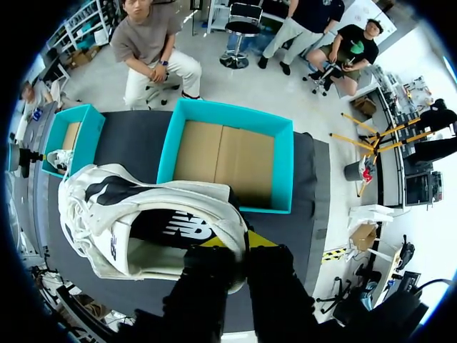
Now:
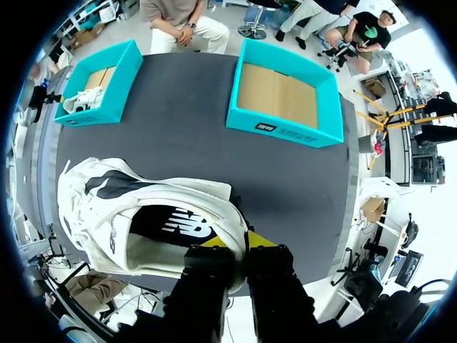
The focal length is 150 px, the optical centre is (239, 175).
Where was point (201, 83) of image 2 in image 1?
[148, 148]
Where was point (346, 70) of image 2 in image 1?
[334, 92]
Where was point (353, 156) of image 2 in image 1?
[320, 208]
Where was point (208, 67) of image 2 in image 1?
[156, 129]
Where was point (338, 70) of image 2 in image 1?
[324, 94]
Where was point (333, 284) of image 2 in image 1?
[323, 311]
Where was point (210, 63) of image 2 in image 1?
[158, 124]
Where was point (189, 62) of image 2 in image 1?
[140, 123]
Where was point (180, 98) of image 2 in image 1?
[131, 166]
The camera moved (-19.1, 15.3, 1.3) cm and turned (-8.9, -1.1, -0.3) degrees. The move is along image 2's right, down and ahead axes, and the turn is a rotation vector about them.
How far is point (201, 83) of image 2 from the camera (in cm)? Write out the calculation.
Same point in image 1: (148, 148)
Lens distortion: too large to triangulate
Estimated depth ≈ 44.3 cm
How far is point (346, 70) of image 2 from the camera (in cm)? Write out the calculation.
Same point in image 1: (334, 92)
Lens distortion: too large to triangulate
Estimated depth ≈ 159.8 cm
